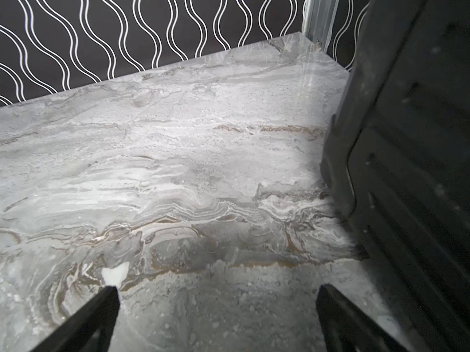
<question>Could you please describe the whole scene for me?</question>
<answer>A grey and white marbled surface with brownish veins fills most of the view, with a small white piece lying on it near the gripper's dark fingertips. A large black object with a ridged side stands on the right. Behind the surface is a dark backdrop patterned with wavy white lines.</answer>
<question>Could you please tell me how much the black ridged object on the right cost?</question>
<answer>Sorry, I can't tell its price.</answer>
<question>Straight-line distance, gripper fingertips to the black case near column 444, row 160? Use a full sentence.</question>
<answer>The gap from the gripper tips to the black case near column 444, row 160 is around 9.7 cm.</answer>
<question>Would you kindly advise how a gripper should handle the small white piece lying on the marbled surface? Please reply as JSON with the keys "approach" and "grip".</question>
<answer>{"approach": "come down slowly from above with the jaws open on either side of it", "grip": "close gently, as it may be thin or fragile"}</answer>
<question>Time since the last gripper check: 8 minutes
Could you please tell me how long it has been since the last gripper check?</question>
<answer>It has been 8 minutes since the last gripper check.</answer>
